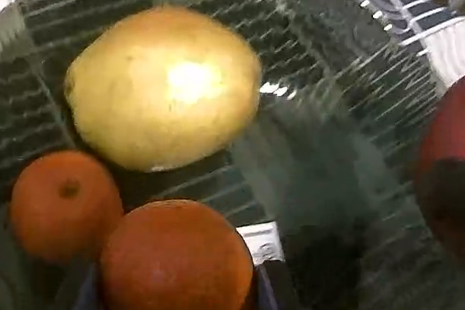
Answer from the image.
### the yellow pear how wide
0.08 m

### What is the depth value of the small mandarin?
0.16 m

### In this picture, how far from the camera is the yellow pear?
0.17 m

